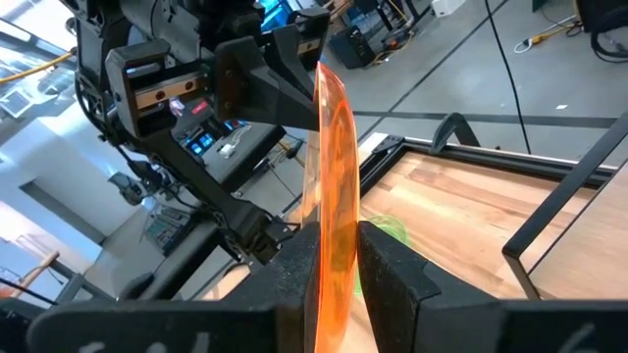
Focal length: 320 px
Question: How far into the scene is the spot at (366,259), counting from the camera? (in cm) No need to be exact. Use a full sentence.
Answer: The spot at (366,259) sits 10 cm from the camera.

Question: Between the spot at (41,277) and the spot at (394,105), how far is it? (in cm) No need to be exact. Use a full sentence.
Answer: The spot at (394,105) and the spot at (41,277) are 354 cm apart.

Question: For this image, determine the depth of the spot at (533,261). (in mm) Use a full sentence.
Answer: The spot at (533,261) lies at roughly 219 mm from the camera.

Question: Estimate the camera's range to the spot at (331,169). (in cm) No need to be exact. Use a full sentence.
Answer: The distance from the camera to the spot at (331,169) is 10 cm.

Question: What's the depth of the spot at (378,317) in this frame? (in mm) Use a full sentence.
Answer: Looking through the camera, the spot at (378,317) is about 88 mm away.

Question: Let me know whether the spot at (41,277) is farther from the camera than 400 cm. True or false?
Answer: False

